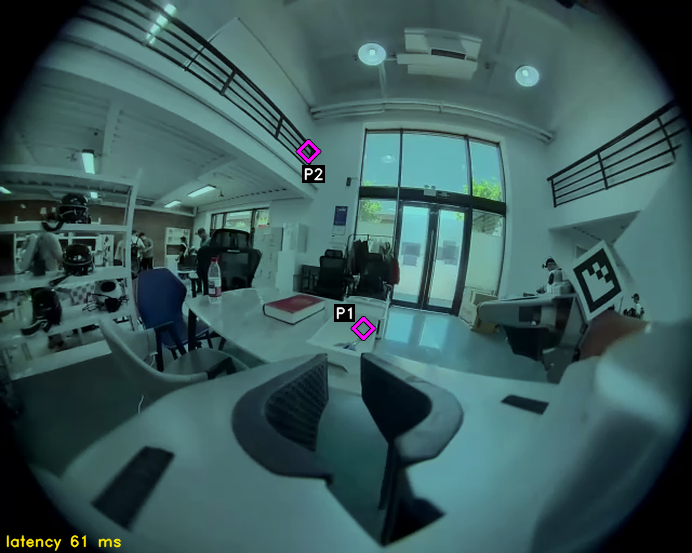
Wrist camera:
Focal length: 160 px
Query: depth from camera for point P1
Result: 2.0 ft
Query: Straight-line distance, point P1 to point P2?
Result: 14.7 ft
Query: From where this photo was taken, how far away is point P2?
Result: 11.3 ft
